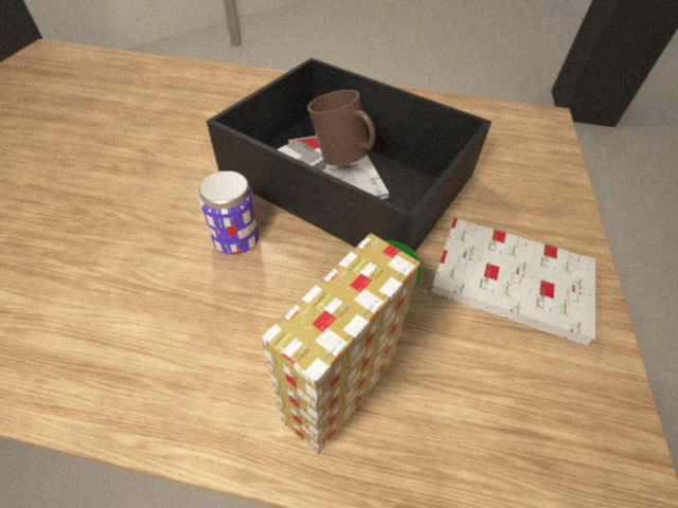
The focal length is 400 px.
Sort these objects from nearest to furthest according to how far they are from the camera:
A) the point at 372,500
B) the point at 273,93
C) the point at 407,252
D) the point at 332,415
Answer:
the point at 332,415, the point at 372,500, the point at 407,252, the point at 273,93

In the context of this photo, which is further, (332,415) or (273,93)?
(273,93)

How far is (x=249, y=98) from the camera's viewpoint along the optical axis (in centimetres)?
74.1

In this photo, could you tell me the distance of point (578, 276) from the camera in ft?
2.050

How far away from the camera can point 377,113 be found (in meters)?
0.835

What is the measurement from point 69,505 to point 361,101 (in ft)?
3.993

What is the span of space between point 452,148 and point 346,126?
0.780 ft

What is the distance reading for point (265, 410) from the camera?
0.501 m

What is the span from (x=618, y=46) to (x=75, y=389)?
246.5 centimetres

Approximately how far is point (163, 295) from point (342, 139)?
1.248ft

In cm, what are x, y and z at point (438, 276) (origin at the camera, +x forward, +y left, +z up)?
(61.7, -15.1, -3.5)

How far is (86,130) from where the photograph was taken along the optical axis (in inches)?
34.06

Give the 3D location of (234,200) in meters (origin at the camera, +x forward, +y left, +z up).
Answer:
(0.573, 0.148, 0.076)

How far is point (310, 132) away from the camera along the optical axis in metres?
0.879

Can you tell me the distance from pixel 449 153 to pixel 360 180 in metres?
0.190

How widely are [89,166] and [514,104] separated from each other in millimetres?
958

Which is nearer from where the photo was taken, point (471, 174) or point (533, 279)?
point (533, 279)

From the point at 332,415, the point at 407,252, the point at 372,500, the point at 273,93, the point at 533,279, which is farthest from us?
the point at 273,93

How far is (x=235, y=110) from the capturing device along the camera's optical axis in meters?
0.725

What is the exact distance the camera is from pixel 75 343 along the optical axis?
55.1cm

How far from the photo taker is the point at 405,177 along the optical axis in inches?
31.18

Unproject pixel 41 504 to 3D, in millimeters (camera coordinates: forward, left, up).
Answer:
(1023, 753, -635)
